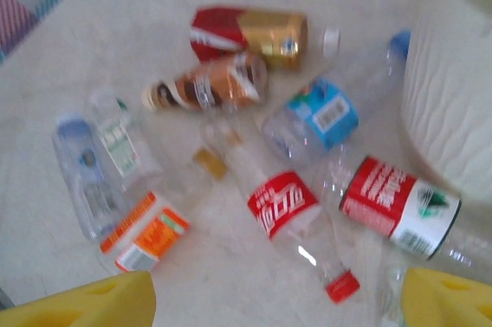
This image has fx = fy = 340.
Question: To separate the red-and-white bottle at (400, 206) from the gripper, is it good advice to move the red-and-white bottle at (400, 206) toward the camera image's left?
A: no B: yes
Answer: A

Question: If a rail moved the gripper sideways until it reached the red-and-white bottle at (400, 206), would it carry the gripper left or right in the camera image?
A: left B: right
Answer: B

